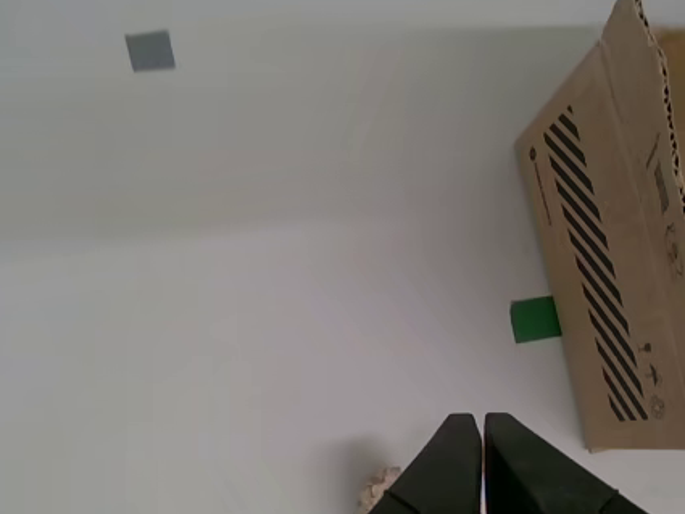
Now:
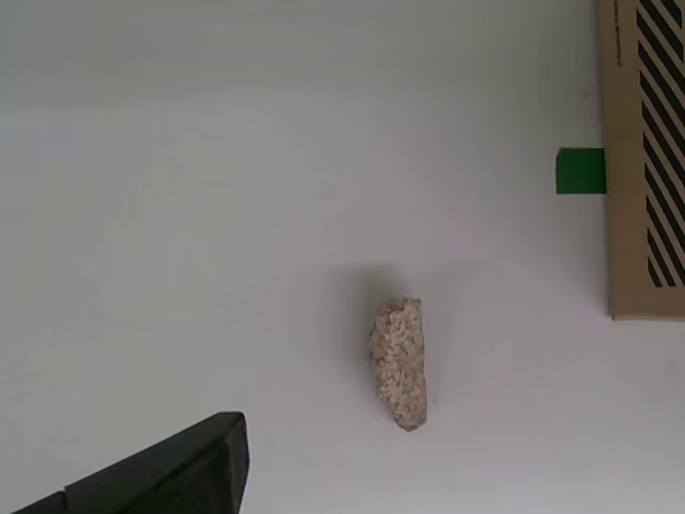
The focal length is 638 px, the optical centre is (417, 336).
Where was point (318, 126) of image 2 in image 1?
[288, 320]
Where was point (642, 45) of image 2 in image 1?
[565, 208]
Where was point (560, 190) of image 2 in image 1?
[518, 340]
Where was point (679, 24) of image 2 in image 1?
[591, 191]
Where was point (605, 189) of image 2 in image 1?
[560, 331]
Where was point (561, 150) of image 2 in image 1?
[513, 303]
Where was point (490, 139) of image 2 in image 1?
[446, 305]
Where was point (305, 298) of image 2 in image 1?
[293, 479]
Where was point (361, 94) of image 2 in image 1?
[324, 285]
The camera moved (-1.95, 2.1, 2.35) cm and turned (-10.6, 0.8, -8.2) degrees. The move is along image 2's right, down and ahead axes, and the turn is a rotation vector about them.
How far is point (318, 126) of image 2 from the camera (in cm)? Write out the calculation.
In image 1: (288, 320)
Lens distortion: small
Without the rotation = (288, 320) rotated by (10.6, -0.8, 8.2) degrees = (288, 180)
Shift in y = 180 - 126 = 54 px
Pixels from centre = 180 - 336 = -156 px
Depth = (focal length × move down - pixels from centre × move ahead) / shift = (638 × 2.1 - (-156) × 2.35) / 54 = (1339.8 - (-366.6)) / 54 = 1706.4 / 54 = 31.6 cm
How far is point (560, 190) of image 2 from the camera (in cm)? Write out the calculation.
In image 1: (518, 340)
Lens distortion: small
Without the rotation = (518, 340) rotated by (10.6, -0.8, 8.2) degrees = (517, 235)
Shift in y = 235 - 190 = 45 px
Pixels from centre = 235 - 336 = -101 px
Depth = (focal length × move down - pixels from centre × move ahead) / shift = (638 × 2.1 - (-101) × 2.35) / 45 = (1339.8 - (-237.35)) / 45 = 1577.15 / 45 = 35.0 cm
